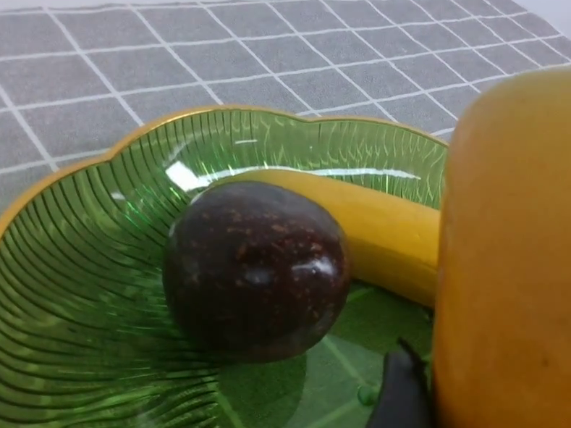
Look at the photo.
Before I do anything, I need to know how wide the plum at <254, 270> is. Answer in inches. Tell me briefly. Approximately 2.3 inches.
how far apart the plum at <254, 270> and the plate at <51, 248>
Answer in inches. Tell me briefly. approx 2.5 inches
camera to the plate at <51, 248> distance pls
Answer in inches. Tell me briefly. 8.0 inches.
Which is farther from the spot the photo was taken from, the banana at <384, 223> or the plum at <254, 270>? Answer in a sentence. The banana, it's more distant.
